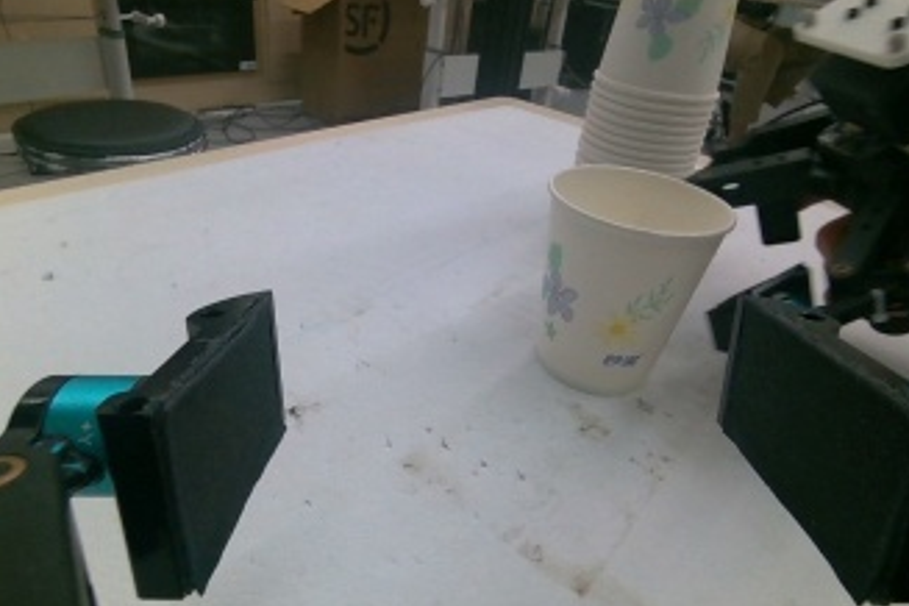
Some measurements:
Checking: how far is the cup @ column 637, row 259 from my camera right now? Report lengths in centimeters.

Roughly 22.0 cm.

i wonder if the cup @ column 637, row 259 is wider than 3.9 cm

Yes.

The length of the cup @ column 637, row 259 is what? Report lengths in centimeters.

Roughly 9.8 cm.

